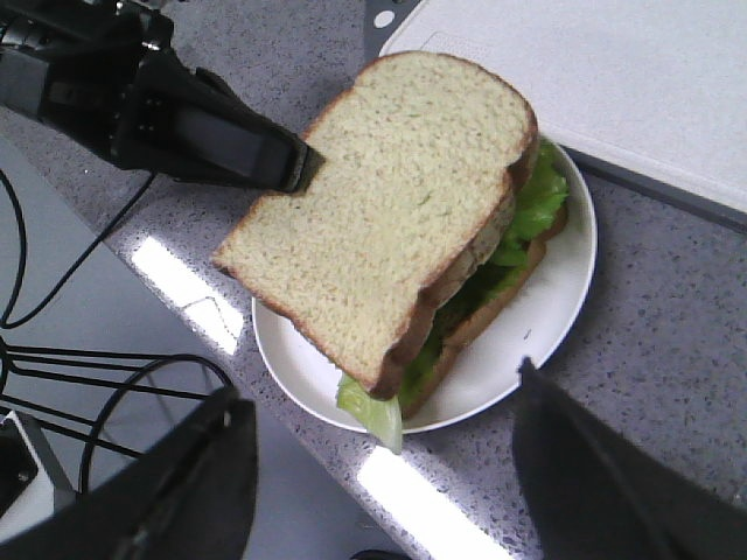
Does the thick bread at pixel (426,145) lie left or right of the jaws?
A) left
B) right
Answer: B
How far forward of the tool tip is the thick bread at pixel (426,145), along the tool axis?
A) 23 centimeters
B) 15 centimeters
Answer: B
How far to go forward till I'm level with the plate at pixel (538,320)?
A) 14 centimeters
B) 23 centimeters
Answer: A
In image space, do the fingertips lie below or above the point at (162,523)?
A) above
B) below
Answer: A
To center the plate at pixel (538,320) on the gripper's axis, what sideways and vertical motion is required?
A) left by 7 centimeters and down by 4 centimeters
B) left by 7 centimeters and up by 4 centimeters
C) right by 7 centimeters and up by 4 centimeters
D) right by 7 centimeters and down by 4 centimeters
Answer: D
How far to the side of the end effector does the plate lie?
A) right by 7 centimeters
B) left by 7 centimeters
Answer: A
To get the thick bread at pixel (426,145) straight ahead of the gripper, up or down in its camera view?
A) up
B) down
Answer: A
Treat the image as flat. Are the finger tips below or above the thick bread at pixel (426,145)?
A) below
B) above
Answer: A
